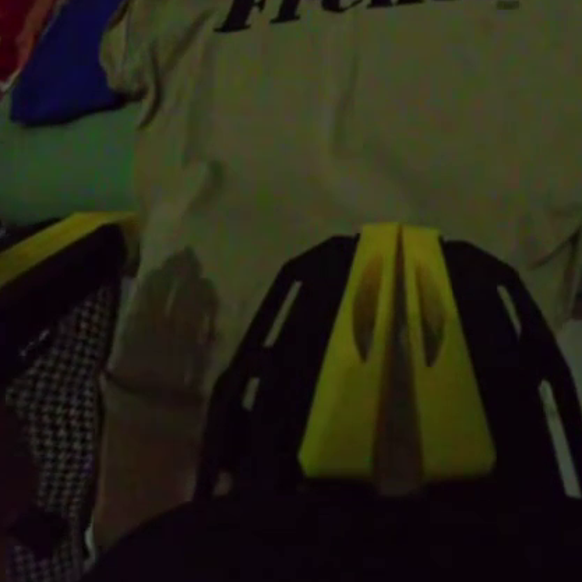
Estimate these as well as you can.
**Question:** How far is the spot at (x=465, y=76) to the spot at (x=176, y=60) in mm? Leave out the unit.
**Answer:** 416

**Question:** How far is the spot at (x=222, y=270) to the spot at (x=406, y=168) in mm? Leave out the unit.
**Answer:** 206

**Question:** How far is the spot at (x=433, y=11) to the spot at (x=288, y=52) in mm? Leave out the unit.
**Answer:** 193

